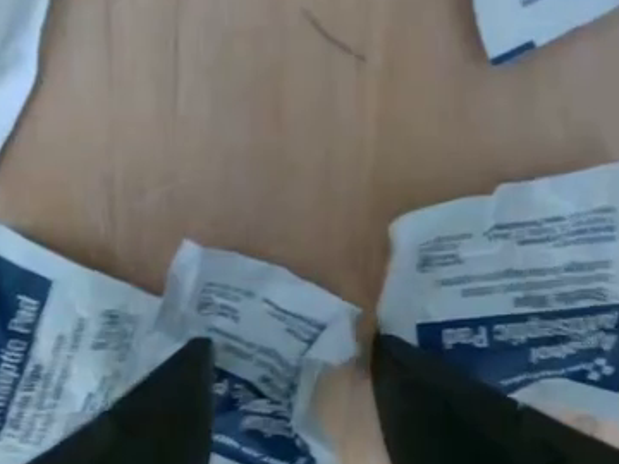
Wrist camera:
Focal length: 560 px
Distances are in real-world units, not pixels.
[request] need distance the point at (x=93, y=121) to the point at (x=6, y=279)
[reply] Roughly 0.03 m in a straight line.
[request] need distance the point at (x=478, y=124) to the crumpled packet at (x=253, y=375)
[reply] Roughly 0.06 m in a straight line.
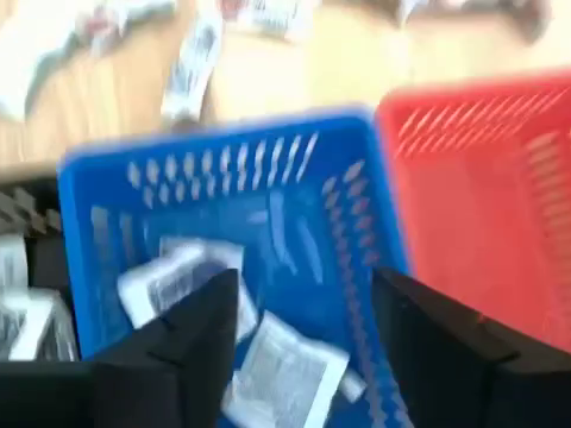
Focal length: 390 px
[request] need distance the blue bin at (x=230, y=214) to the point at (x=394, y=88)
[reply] Roughly 0.11 m in a straight line.
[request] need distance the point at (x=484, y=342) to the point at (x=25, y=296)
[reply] Roughly 0.16 m in a straight line.
